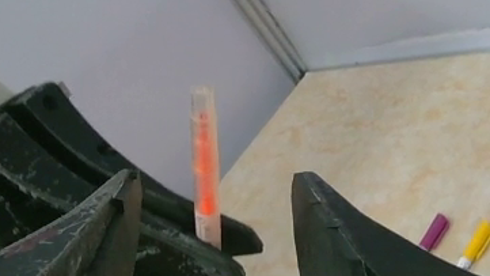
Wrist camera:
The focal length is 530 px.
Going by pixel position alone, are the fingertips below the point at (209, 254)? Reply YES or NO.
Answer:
NO.
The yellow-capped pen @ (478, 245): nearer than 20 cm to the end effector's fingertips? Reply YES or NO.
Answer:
NO
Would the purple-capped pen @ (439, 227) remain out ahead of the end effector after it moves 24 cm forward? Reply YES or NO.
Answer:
NO
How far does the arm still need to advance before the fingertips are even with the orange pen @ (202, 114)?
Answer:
4.0 cm from the fingertips.
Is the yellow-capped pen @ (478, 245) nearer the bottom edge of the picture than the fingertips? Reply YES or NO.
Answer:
YES.
